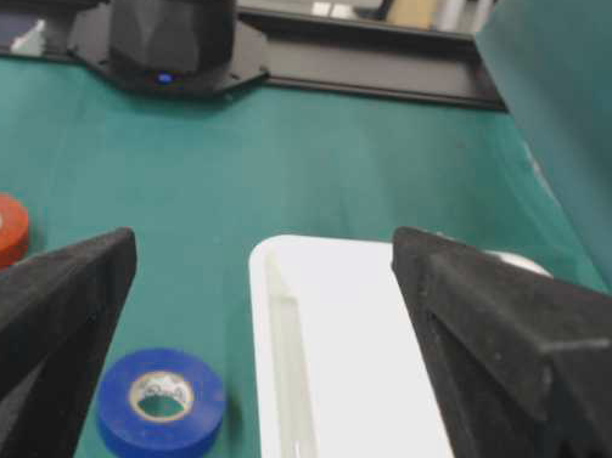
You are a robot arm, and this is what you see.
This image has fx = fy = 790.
Ranking the point at (582, 147) and the case located at (355, 378) by depth, the farther comes out as the point at (582, 147).
In the depth comparison of the point at (67, 400) and the point at (466, 171), the closer one is the point at (67, 400).
The point at (15, 34) sits 78.6 centimeters from the camera.
The point at (427, 230) sits 66.2 centimeters from the camera.
The case located at (355, 378) and the point at (85, 150) sit about 30.6 centimeters from each other.
The vector from the point at (15, 34) to the point at (560, 26) has a length of 53.2 centimeters.
Relative to the camera, the point at (85, 150) sits at a depth of 65.5 centimeters.
The point at (560, 26) appears at a camera distance of 73.8 centimeters.
